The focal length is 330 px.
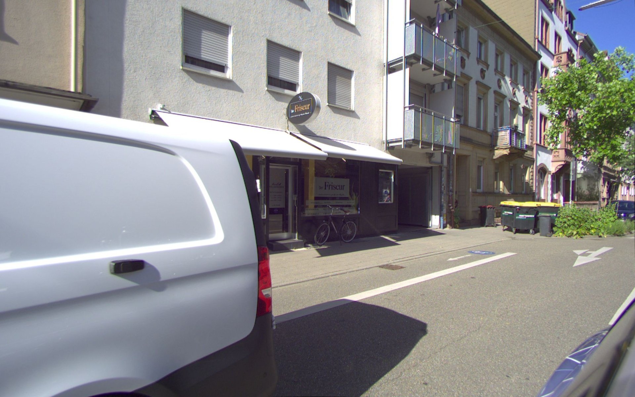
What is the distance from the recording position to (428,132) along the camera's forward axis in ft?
38.0

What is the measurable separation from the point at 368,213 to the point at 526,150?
43.2 ft

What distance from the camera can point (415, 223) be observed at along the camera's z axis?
16.0m

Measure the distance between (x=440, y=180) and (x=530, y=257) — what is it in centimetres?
682

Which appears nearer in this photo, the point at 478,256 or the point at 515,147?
the point at 478,256

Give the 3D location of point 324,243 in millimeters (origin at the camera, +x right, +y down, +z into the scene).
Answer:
(348, 1418, 9958)

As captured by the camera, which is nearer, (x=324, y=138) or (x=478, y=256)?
(x=478, y=256)

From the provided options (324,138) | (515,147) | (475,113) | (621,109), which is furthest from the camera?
(515,147)

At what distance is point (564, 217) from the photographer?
45.3ft

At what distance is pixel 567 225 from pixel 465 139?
5445 millimetres

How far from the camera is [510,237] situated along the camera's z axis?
500 inches

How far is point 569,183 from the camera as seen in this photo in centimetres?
3109

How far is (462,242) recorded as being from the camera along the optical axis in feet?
36.6

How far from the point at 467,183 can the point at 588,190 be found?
25058mm

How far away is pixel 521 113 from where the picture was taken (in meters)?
21.2

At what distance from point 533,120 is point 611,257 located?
17.3 m

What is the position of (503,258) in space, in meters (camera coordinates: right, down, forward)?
(4.85, 1.56, 8.39)

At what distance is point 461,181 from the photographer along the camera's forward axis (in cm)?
1697

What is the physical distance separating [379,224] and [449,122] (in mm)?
4902

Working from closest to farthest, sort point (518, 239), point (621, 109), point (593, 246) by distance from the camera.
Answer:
1. point (593, 246)
2. point (518, 239)
3. point (621, 109)

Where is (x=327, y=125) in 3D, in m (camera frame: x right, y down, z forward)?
(0.44, -2.08, 10.32)

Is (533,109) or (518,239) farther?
(533,109)

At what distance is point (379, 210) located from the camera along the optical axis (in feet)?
39.5
